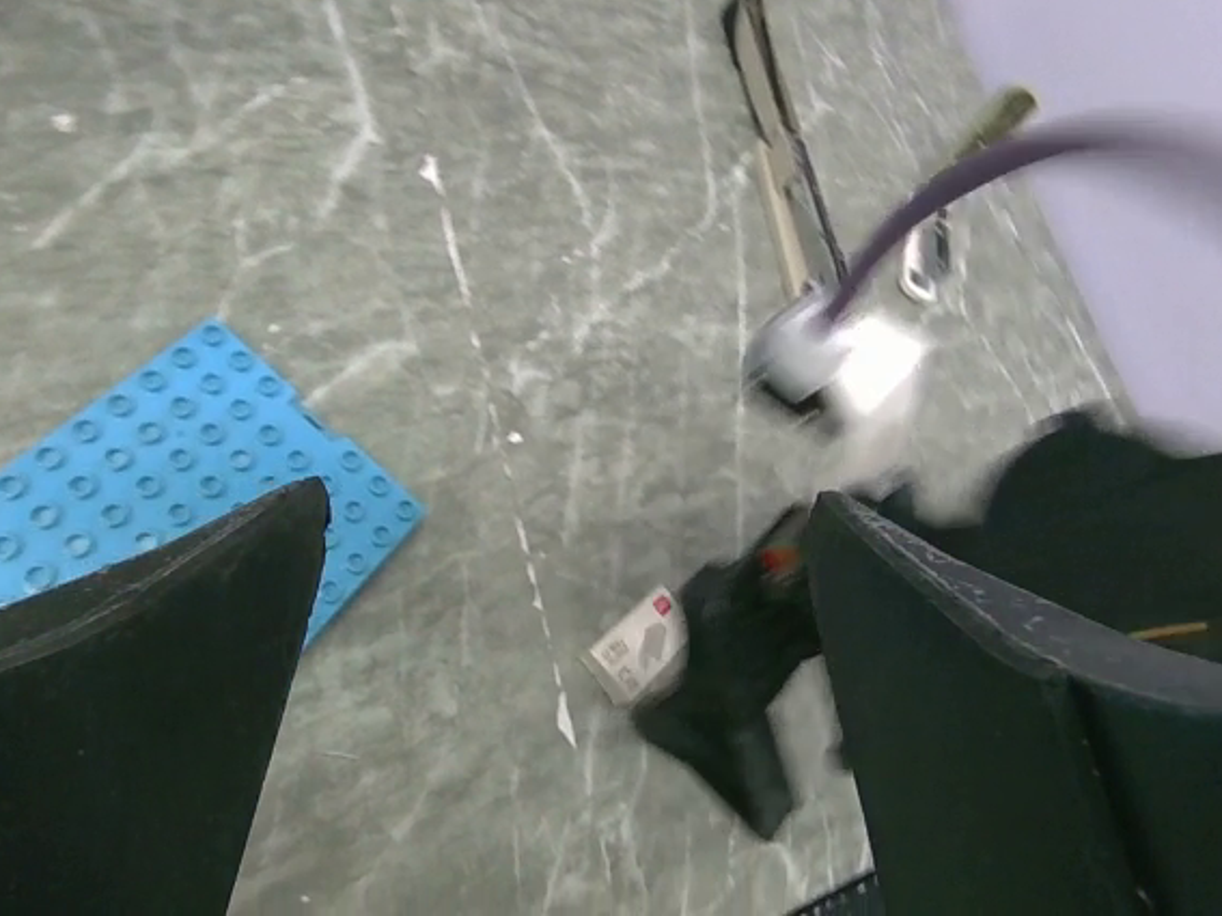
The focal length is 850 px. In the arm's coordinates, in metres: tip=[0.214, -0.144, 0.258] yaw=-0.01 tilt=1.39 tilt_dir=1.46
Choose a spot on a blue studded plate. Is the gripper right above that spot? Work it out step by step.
Blue studded plate: pixel (205, 429)
Where the gripper would land: (299, 691)
Error right in the image ≈ -0.058 m
Error up in the image ≈ 0.096 m
Image right, in the arm's axes = (cos(yaw), sin(yaw)) = (cos(-0.01), sin(-0.01)) = (1.000, -0.010)
Image up, in the arm's axes = (-sin(yaw), cos(yaw)) = (0.010, 1.000)
Move = error right · image right + error up · image up = -0.058 · (1.000, -0.010) + 0.096 · (0.010, 1.000) = (-0.057, 0.097) m
New position = tip + move = (0.214, -0.144) + (-0.057, 0.097) = (0.157, -0.047) m
Length of the move = √((-0.057)² + 0.097²) = 0.113 m
Lined up (within 0.02 m)? 0.113 ≥ 0.02, so no
